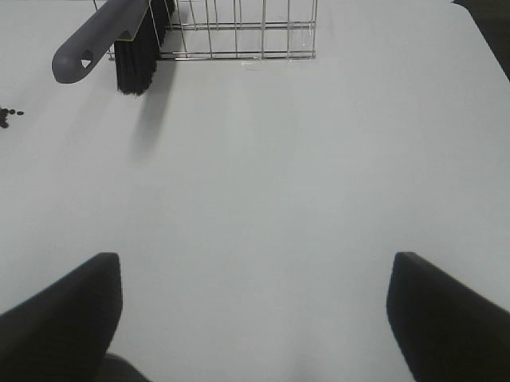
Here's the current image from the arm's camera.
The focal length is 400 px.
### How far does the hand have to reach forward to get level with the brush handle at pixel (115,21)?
About 36.8 cm.

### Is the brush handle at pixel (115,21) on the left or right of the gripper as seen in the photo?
Left.

